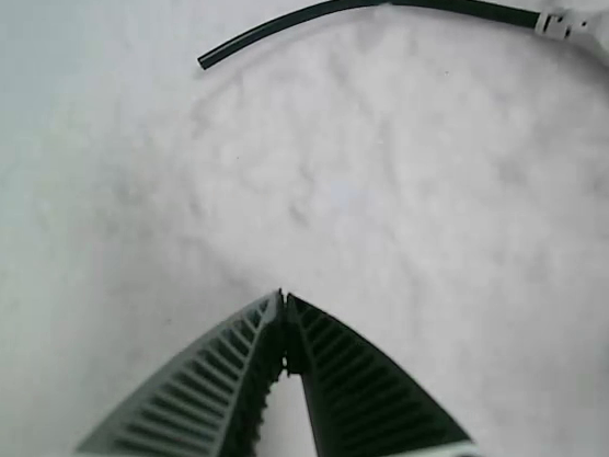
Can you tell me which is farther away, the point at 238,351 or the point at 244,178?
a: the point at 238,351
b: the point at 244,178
b
